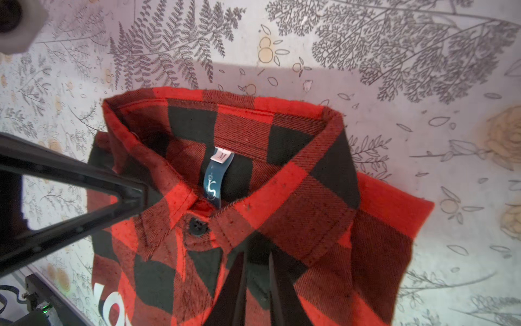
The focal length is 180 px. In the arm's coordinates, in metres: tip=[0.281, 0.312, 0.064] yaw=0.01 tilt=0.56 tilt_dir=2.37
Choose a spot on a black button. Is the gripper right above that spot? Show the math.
Black button: pixel (198, 226)
Where the gripper would land: (259, 258)
Error right in the picture ≈ -0.040 m
Error up in the picture ≈ 0.010 m
Picture right, in the arm's axes = (cos(yaw), sin(yaw)) = (cos(0.01), sin(0.01)) = (1.000, 0.010)
Picture up, in the arm's axes = (-sin(yaw), cos(yaw)) = (-0.010, 1.000)
Move = error right × picture right + error up × picture up = -0.040 × (1.000, 0.010) + 0.010 × (-0.010, 1.000) = (-0.040, 0.010) m
New position = tip + move = (0.281, 0.312) + (-0.040, 0.010) = (0.241, 0.322) m
Distance to move = √((-0.040)² + 0.010²) = 0.041 m
Lined up (within 0.02 m)? 0.041 ≥ 0.02, so no
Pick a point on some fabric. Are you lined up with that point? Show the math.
Fabric: pixel (340, 224)
Where the gripper would land: (259, 258)
Error right in the picture ≈ 0.039 m
Error up in the picture ≈ 0.020 m
Picture right, in the arm's axes = (cos(yaw), sin(yaw)) = (cos(0.01), sin(0.01)) = (1.000, 0.010)
Picture up, in the arm's axes = (-sin(yaw), cos(yaw)) = (-0.010, 1.000)
Move = error right × picture right + error up × picture up = 0.039 × (1.000, 0.010) + 0.020 × (-0.010, 1.000) = (0.039, 0.020) m
New position = tip + move = (0.281, 0.312) + (0.039, 0.020) = (0.320, 0.332) m
Distance to move = √(0.039² + 0.020²) = 0.044 m
Lined up (within 0.02 m)? 0.044 ≥ 0.02, so no
